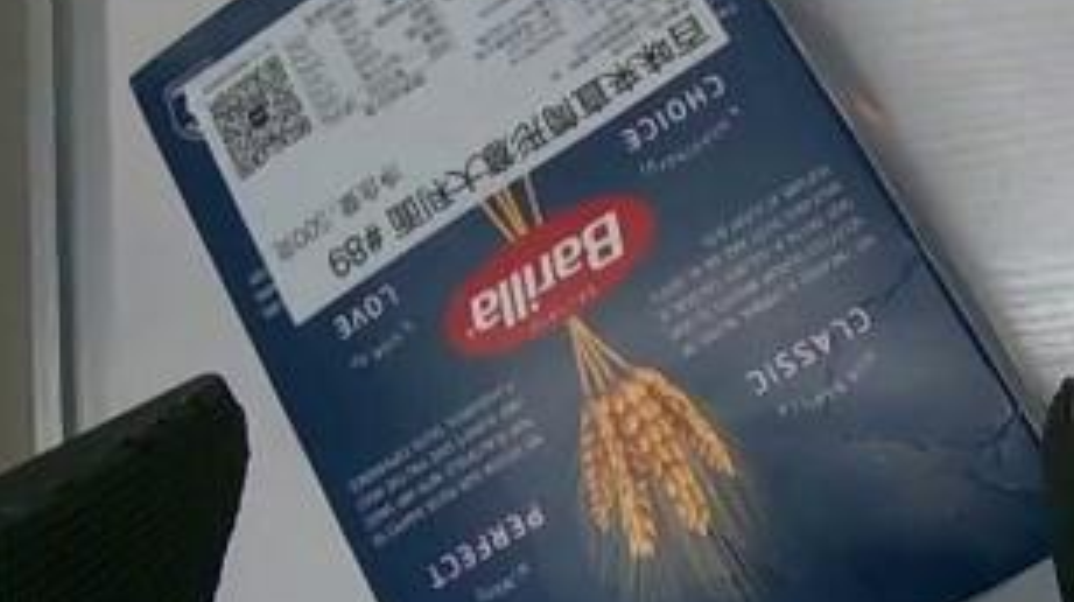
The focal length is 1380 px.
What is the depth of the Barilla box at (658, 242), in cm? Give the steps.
Physical size ≈ 13.5 cm
Edges: (298, 434), (854, 139)
Size in the image = √((854 − 298)² + (434 − 139)²) = 629 px
Depth = focal length × physical size ÷ size in the image = 1380 × 13.5 ÷ 629 = 29.6 cm
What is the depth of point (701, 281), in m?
0.276
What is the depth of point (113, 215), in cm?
40.7
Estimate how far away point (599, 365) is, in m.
0.279
